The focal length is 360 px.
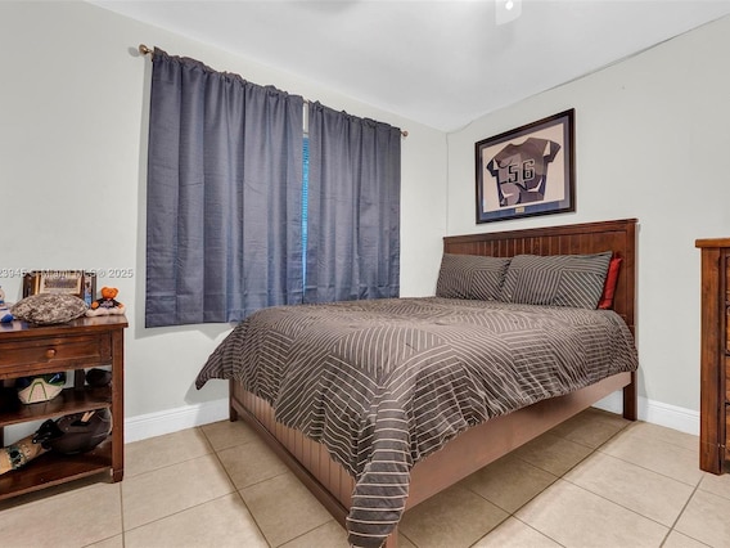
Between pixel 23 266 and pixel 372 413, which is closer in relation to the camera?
pixel 372 413

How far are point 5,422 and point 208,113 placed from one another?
1776 millimetres

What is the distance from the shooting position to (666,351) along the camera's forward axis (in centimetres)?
213

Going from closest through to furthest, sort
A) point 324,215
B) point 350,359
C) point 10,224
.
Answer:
point 350,359
point 10,224
point 324,215

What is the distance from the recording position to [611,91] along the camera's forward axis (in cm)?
239

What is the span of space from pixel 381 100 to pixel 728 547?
318 cm

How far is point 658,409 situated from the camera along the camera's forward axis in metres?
2.13

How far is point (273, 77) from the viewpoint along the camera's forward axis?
2.52 meters

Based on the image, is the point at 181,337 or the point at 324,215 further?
the point at 324,215

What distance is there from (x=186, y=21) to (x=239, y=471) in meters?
2.43

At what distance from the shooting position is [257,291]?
2375 millimetres

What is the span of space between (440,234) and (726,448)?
2473 mm

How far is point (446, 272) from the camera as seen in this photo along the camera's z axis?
3.06m

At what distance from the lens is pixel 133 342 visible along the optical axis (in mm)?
2058

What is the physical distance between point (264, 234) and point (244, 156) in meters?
0.51

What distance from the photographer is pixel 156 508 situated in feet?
4.72

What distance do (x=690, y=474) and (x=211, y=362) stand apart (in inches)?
97.0

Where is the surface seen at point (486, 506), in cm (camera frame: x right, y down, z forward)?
(49, 92, 140)

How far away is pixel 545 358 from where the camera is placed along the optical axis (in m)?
1.44

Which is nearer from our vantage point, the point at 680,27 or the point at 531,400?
the point at 531,400

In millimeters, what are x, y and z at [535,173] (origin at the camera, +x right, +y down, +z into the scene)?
(1363, -804, 2799)

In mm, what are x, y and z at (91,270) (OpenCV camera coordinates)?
(-1433, -17, 1947)

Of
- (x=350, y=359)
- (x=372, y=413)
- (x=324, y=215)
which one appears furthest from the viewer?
(x=324, y=215)
